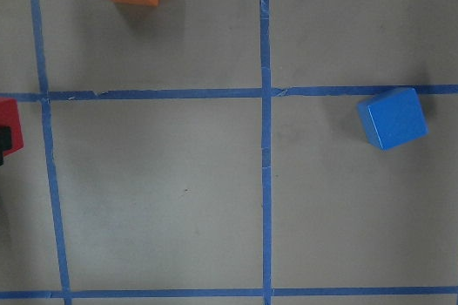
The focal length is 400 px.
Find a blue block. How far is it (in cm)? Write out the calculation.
Position in the image: (392, 118)
Edges: (383, 94), (402, 143)
Apparent size = sqrt((402 - 383)^2 + (143 - 94)^2) = 53 px
Actual size: about 5.2 cm
Depth = focal length * actual size / apparent size = 400 * 5.2 / 53 = 39.2 cm
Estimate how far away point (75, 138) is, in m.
0.452
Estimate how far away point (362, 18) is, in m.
0.425
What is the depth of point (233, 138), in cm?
45.1
